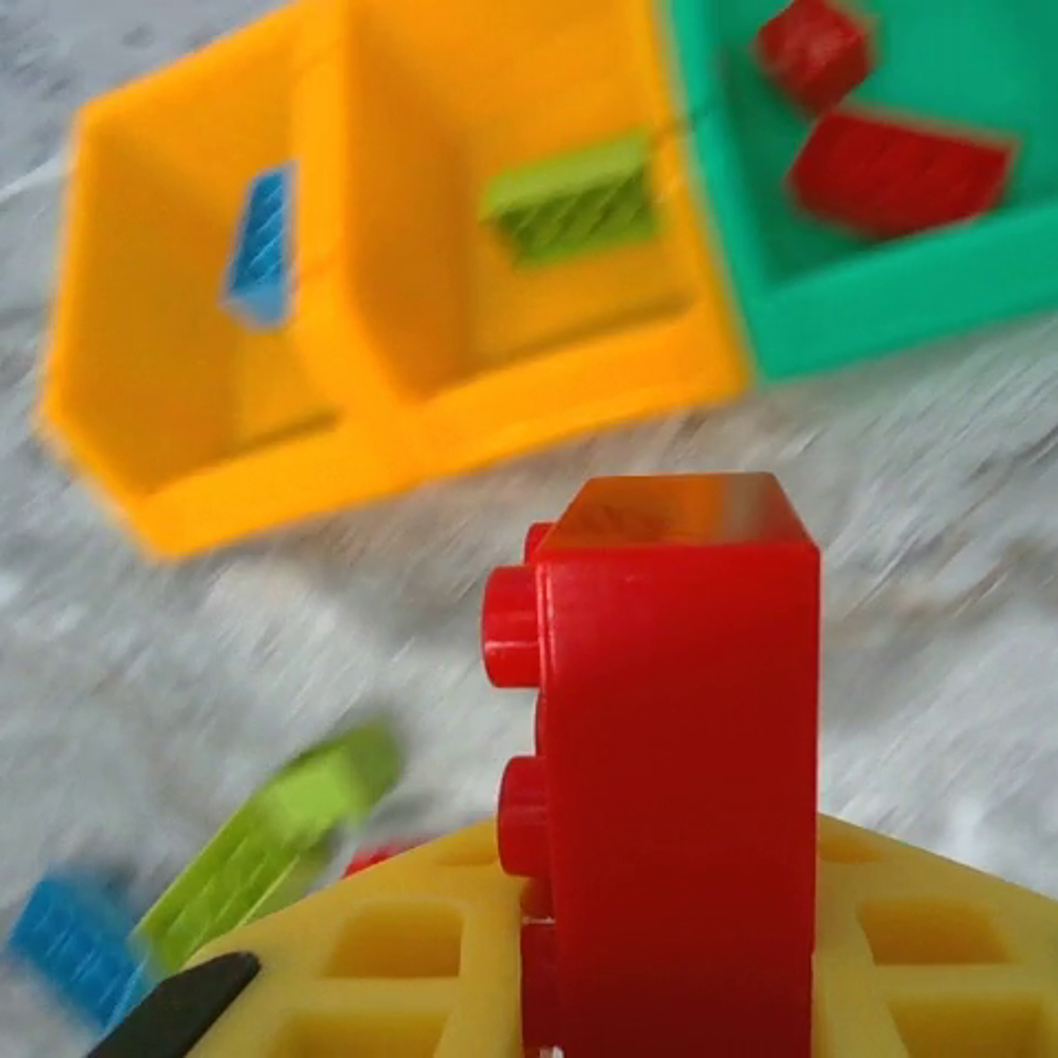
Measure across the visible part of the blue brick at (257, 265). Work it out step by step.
Actual span ≈ 5.9 cm
Opposite edges: (257, 177), (257, 325)
Span in pixels = 325 - 177 = 148 px
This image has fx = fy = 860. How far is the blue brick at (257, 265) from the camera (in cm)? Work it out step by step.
Depth = focal length · actual span / span in pixels = 860 · 5.9 / 148 = 34.3 cm
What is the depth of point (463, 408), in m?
0.276
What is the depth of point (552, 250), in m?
0.325
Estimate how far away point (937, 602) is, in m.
0.252
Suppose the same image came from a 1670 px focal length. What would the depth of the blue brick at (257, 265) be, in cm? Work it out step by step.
Depth = focal length · actual span / span in pixels = 1670 · 5.9 / 148 = 66.6 cm
